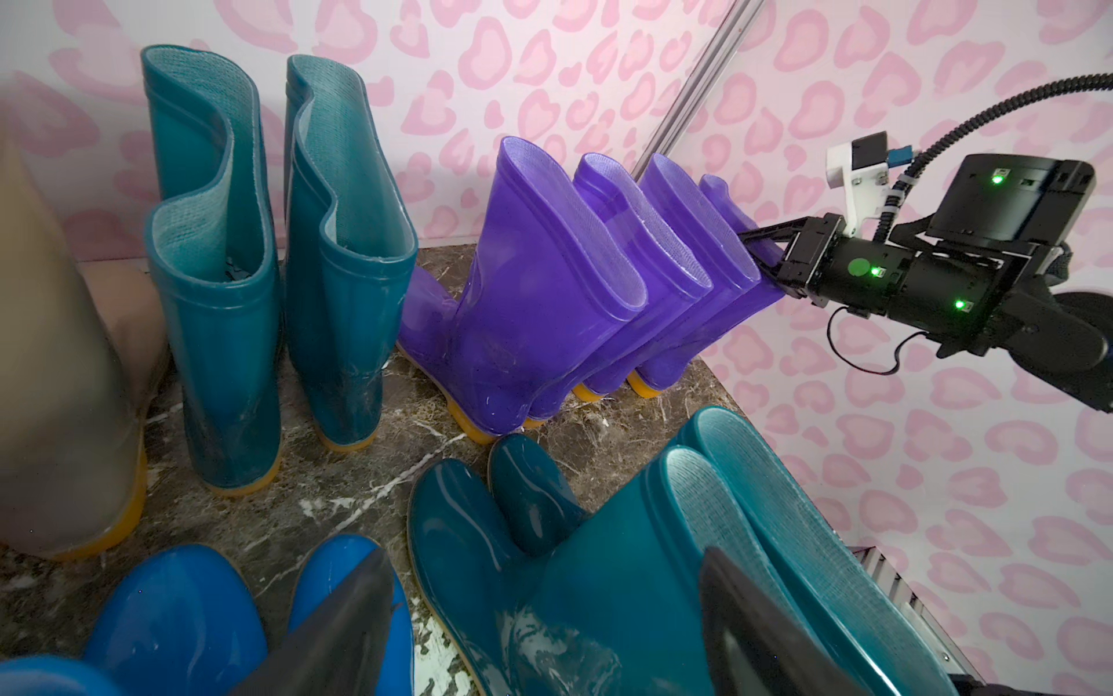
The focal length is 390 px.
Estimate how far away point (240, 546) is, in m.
0.313
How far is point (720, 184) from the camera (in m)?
0.461
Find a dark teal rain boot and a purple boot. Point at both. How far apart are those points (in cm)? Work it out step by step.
Dark teal rain boot: pixel (210, 228), depth: about 16.9 cm
Purple boot: pixel (554, 291), depth: about 28.5 cm
Offset in the image plane: about 15.2 cm
Depth offset = 28.5 - 16.9 = 11.6 cm
Straight-line distance = sqrt(offset in the image plane^2 + depth offset^2) = sqrt(15.2^2 + 11.6^2) = 19.1 cm
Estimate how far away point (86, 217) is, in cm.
37.5
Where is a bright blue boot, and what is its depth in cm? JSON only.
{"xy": [175, 641], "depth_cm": 24.4}
